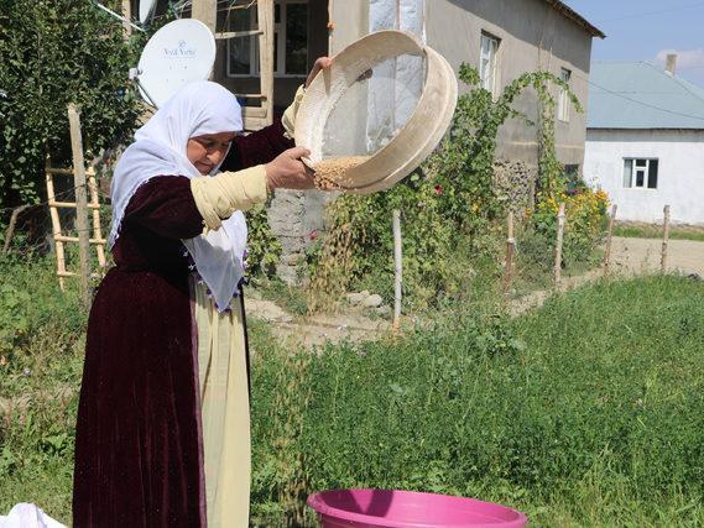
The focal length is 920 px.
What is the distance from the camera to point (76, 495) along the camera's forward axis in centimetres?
275

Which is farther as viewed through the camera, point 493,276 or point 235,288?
point 493,276

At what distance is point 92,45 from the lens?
361 inches

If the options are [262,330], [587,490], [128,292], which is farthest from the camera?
[262,330]

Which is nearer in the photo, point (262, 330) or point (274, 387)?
point (274, 387)

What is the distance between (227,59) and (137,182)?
1173cm

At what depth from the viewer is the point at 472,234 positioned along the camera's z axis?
10.9 m

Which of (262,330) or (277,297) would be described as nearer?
(262,330)

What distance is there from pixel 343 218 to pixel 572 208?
17.2 ft

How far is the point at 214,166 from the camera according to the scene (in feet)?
9.18

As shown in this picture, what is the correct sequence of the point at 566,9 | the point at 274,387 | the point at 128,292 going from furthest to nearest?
the point at 566,9
the point at 274,387
the point at 128,292

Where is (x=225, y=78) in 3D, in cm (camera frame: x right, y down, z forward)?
(-187, -275, 1374)

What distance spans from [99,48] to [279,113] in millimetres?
4363

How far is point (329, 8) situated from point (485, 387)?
20.1ft

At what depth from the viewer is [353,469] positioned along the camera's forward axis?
4.05 m

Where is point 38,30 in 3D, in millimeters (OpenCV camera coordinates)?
(-2936, -2193, 8718)

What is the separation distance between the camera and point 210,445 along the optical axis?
272cm

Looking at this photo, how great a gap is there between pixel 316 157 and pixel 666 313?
5.57 m

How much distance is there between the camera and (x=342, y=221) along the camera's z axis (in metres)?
9.71

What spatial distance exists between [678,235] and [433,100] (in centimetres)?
2277

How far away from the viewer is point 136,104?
9504 mm

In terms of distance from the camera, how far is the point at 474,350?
18.6ft

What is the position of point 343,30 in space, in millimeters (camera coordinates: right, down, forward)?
(-94, -2551, 10089)
